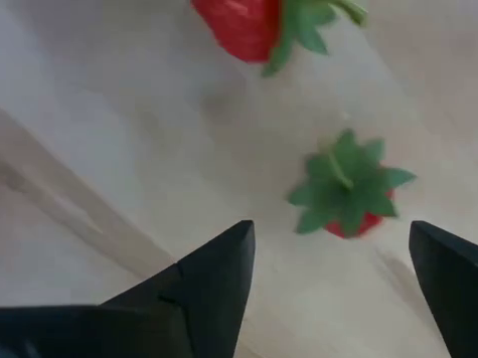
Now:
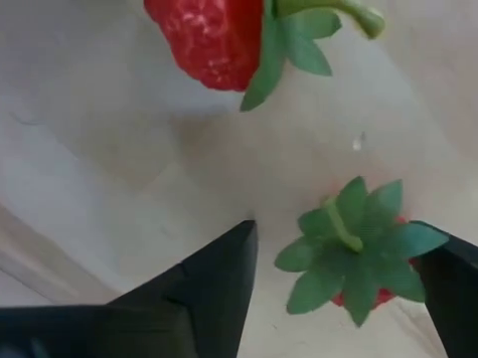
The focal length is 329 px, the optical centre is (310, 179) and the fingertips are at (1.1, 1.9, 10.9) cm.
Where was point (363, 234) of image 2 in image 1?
[354, 177]
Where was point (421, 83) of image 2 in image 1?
[396, 66]
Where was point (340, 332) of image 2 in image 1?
[330, 263]
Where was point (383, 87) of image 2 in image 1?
[368, 68]
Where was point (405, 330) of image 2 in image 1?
[380, 273]
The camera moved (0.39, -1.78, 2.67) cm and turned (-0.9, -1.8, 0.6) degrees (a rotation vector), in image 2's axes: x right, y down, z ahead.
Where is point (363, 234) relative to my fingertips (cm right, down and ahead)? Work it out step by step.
Same point in image 1: (354, 177)
Lens distortion: small
Without the rotation = (354, 177) rotated by (0.9, 1.8, -0.6) degrees = (365, 171)
Parallax in y = 171 - 234 = -63 px
Pixels from centre = 171 - 179 = -8 px
Depth = (focal length · move down - pixels from centre · move ahead) / parallax = (329 · (-1.78) - (-8) · 2.67) / (-63) = (-585.62 - (-21.36)) / (-63) = -564.26 / (-63) = 9.0 cm
Right of the camera = (x - centre x) · depth / focal length = (363 - 310) · 9.0 / 329 = 1.4 cm
Down from the camera = (y - centre y) · depth / focal length = (234 - 179) · 9.0 / 329 = 1.5 cm
Offset = (right, down, depth) - fingertips = (1.4, 1.5, 9.0) - (1.1, 1.9, 10.9) = (0.3, -0.4, -1.9) cm
Between the fingers? maybe
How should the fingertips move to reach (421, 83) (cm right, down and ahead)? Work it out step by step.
Same point in image 1: (396, 66)
Lens distortion: small
Without the rotation = (396, 66) rotated by (0.9, 1.8, -0.6) degrees = (406, 58)
Parallax in y = 58 - 83 = -25 px
Pixels from centre = 58 - 179 = -121 px
Depth = (focal length · move down - pixels from centre · move ahead) / parallax = (329 · (-1.78) - (-121) · 2.67) / (-25) = (-585.62 - (-323.07)) / (-25) = -262.55 / (-25) = 10.5 cm
Right of the camera = (x - centre x) · depth / focal length = (421 - 310) · 10.5 / 329 = 3.5 cm
Down from the camera = (y - centre y) · depth / focal length = (83 - 179) · 10.5 / 329 = -3.1 cm
Offset = (right, down, depth) - fingertips = (3.5, -3.1, 10.5) - (1.1, 1.9, 10.9) = (2.4, -5.0, -0.4) cm
Between the fingers? no
